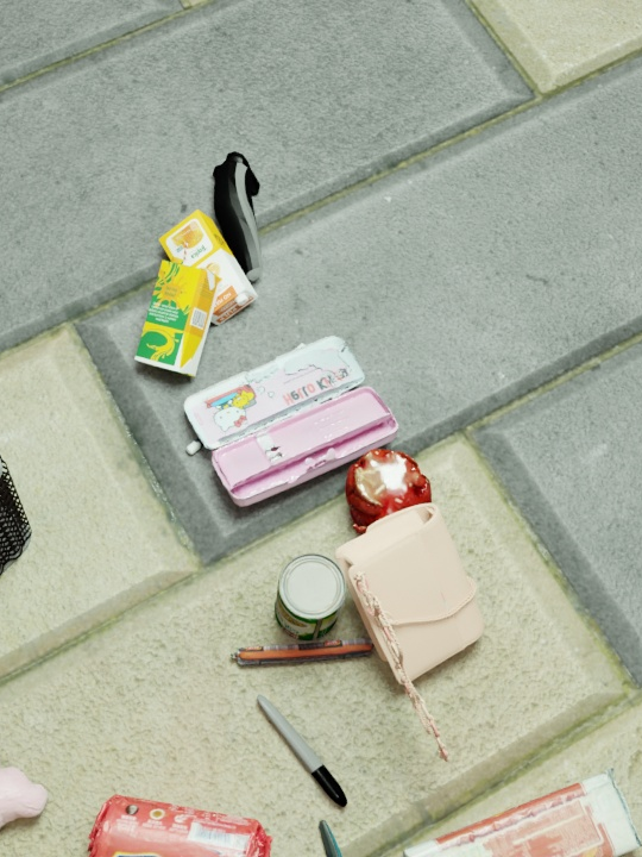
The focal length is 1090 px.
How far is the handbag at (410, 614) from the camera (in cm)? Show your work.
Edges: (343, 542), (448, 756)
Actual span ≈ 22.8 cm
Span in pixels = √((448 − 343)² + (756 − 542)²) = 238 px
Depth = focal length × actual span / span in pixels = 1090 × 22.8 / 238 = 104.4 cm
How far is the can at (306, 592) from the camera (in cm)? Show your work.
Edges: (309, 553), (309, 641)
Actual span ≈ 8.8 cm
Span in pixels = 641 − 553 = 88 px
Depth = focal length × actual span / span in pixels = 1090 × 8.8 / 88 = 109.0 cm
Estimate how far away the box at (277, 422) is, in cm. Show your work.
Edges: (212, 466), (376, 392)
Actual span ≈ 19.7 cm
Span in pixels = √((376 − 212)² + (466 − 392)²) = 180 px
Depth = focal length × actual span / span in pixels = 1090 × 19.7 / 180 = 119.3 cm
